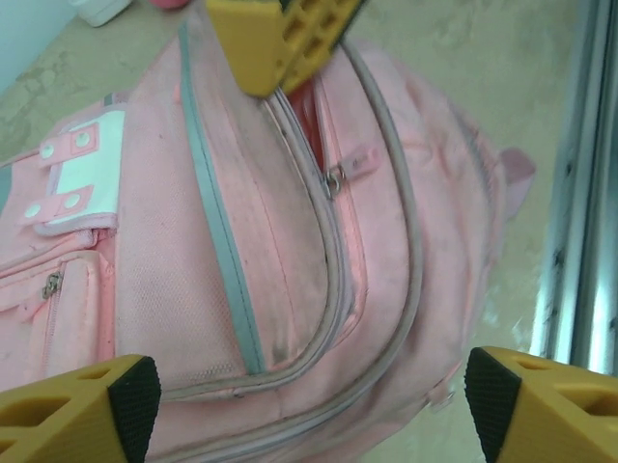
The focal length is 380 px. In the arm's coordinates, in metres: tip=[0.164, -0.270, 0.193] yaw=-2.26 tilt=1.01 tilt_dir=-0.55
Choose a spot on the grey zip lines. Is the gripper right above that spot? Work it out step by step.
Grey zip lines: at (333, 290)
Where the gripper would land: (344, 401)
Gap right in the image ≈ 0.000 m
Gap up in the image ≈ 0.036 m
Image right, in the arm's axes = (cos(yaw), sin(yaw)) = (cos(-2.26), sin(-2.26)) = (-0.636, -0.772)
Image up, in the arm's axes = (-sin(yaw), cos(yaw)) = (0.772, -0.636)
Move = gap right · image right + gap up · image up = 0.000 · (-0.636, -0.772) + 0.036 · (0.772, -0.636) = (0.028, -0.023) m
Goal = tip + move = (0.164, -0.270) + (0.028, -0.023) = (0.192, -0.293) m
Length of the move = √(0.028² + (-0.023)²) = 0.036 m
Lined up (within 0.02 m)? 0.036 ≥ 0.02, so no
